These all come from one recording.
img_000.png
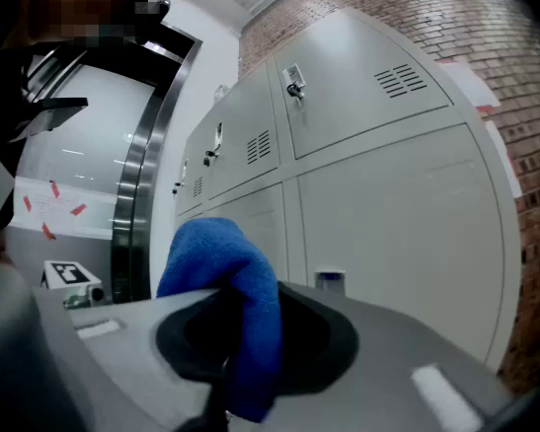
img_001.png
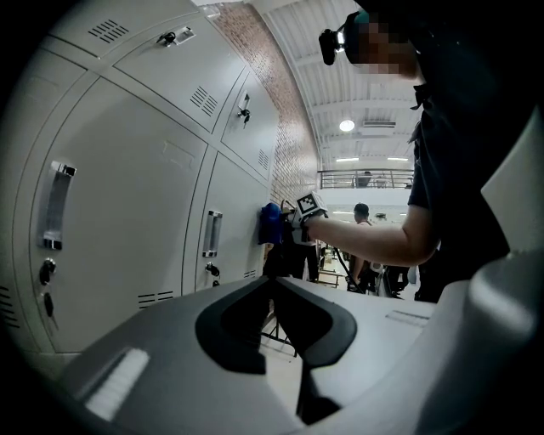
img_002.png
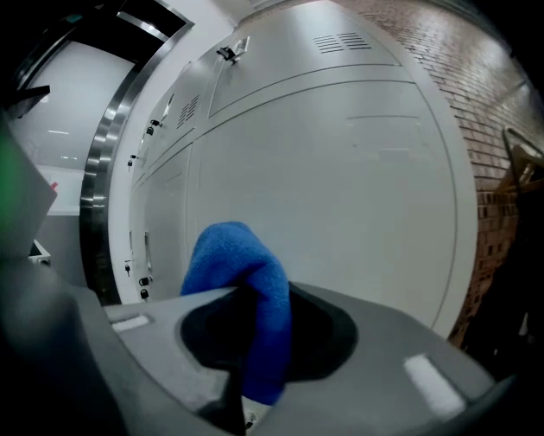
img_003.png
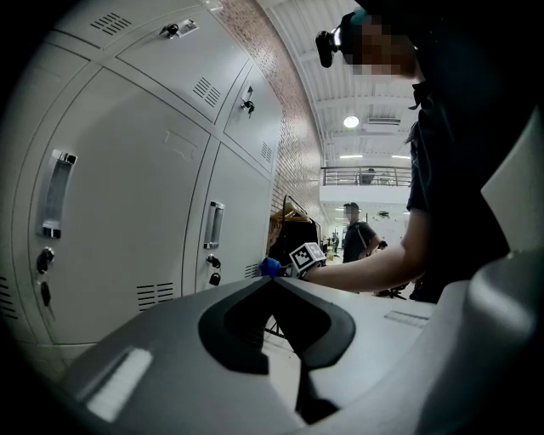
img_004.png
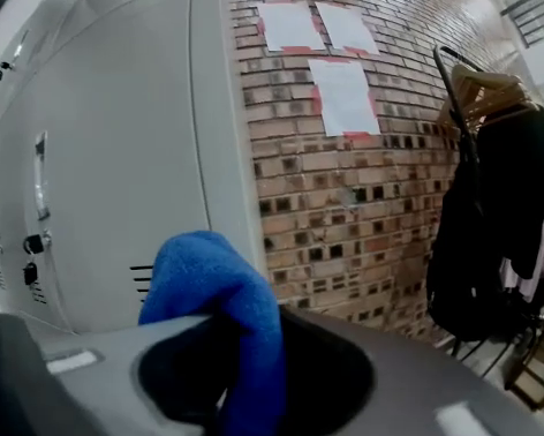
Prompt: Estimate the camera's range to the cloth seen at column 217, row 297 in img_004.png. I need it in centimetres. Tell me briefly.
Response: 8.2 cm or so.

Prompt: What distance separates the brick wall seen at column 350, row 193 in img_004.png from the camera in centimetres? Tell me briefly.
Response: Roughly 56.2 cm from the viewpoint.

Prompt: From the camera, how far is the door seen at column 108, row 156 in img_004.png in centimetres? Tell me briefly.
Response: The camera is 11.5 cm from the door seen at column 108, row 156 in img_004.png.

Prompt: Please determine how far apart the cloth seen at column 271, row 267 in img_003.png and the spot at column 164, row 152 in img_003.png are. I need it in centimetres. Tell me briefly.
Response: That's roughly 41.6 cm.

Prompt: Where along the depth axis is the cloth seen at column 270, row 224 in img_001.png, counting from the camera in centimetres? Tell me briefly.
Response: Approximately 43.1 cm.

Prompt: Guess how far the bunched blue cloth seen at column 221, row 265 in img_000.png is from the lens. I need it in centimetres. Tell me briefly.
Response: Roughly 8.5 cm from the viewpoint.

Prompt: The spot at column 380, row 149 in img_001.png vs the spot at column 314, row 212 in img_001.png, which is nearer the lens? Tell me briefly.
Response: It looks like the spot at column 314, row 212 in img_001.png is nearer.

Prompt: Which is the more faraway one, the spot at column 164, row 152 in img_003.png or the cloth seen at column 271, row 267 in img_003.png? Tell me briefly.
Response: Probably the cloth seen at column 271, row 267 in img_003.png.

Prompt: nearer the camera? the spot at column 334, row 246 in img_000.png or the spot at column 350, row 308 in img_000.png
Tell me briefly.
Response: The spot at column 350, row 308 in img_000.png.

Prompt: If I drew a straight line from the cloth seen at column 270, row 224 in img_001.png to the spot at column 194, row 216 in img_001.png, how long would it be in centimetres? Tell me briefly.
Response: Roughly 25.0 cm in a straight line.

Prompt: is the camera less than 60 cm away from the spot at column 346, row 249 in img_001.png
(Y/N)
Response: Y.

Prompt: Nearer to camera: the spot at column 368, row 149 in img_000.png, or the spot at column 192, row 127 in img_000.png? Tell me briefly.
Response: I'd say the spot at column 368, row 149 in img_000.png.

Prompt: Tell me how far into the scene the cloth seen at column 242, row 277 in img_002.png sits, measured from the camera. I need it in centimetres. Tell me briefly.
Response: It's roughly 8.7 cm from the lens.

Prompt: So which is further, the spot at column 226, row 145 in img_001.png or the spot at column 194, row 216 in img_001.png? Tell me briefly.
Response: The spot at column 226, row 145 in img_001.png is further.

